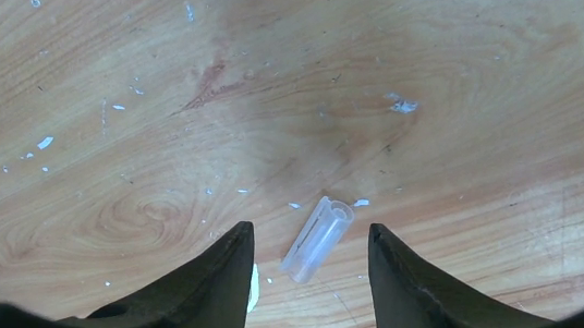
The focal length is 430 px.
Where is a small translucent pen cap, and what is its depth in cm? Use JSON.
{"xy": [330, 220], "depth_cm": 16.9}
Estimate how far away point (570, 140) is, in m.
0.14
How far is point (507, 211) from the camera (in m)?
0.16
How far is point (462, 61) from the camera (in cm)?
13.2
